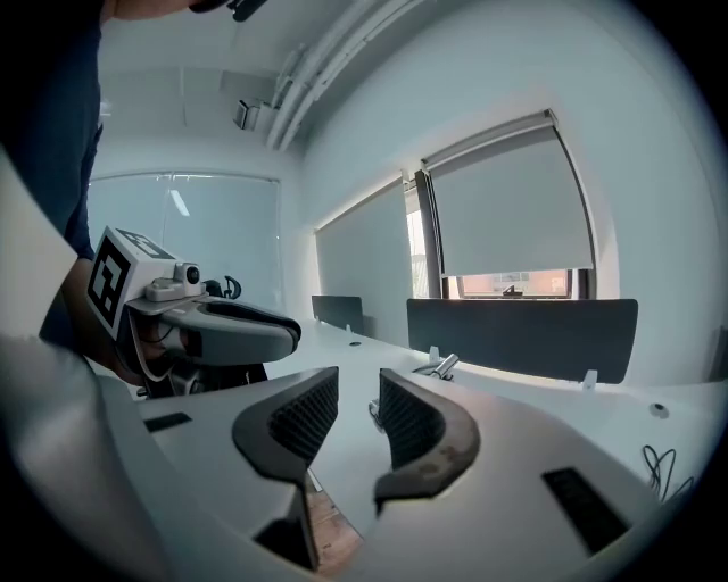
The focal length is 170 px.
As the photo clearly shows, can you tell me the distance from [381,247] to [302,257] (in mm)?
1115

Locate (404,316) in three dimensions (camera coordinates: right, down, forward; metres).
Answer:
(0.241, 0.177, 0.995)

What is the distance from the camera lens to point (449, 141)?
26.21 inches

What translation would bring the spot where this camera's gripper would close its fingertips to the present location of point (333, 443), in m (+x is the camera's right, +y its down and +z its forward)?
(-0.059, 0.295, 0.192)

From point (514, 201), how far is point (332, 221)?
4.685 feet

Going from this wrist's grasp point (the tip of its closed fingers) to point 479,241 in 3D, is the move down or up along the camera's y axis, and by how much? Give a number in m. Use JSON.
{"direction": "up", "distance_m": 0.264}

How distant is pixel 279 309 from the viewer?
170.9cm

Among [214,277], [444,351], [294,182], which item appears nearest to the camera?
[444,351]

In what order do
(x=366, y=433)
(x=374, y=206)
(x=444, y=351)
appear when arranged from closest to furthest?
(x=366, y=433) → (x=444, y=351) → (x=374, y=206)

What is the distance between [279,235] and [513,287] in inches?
82.72

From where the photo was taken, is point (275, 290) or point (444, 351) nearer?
point (444, 351)

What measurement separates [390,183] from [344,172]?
0.427 m

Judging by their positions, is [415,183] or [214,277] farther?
[214,277]

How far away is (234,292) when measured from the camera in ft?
3.623

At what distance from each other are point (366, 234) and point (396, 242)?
28.7 centimetres

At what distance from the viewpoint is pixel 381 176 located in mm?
993

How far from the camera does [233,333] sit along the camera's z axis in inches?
3.85

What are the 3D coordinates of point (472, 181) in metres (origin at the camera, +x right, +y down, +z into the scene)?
(0.529, -0.515, 0.676)

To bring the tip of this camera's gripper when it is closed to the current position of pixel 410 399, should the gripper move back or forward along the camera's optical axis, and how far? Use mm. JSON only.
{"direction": "back", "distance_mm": 37}

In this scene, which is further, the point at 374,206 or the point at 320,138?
the point at 320,138

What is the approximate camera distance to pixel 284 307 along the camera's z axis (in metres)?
1.745

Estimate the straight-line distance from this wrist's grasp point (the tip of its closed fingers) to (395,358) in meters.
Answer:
0.691

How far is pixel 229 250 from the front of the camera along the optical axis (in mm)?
1445

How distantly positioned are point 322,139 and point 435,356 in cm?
213.1

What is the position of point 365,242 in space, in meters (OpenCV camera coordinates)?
(0.014, -0.322, 1.226)

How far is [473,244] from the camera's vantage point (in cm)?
72.2

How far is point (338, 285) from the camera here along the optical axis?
1.563 meters
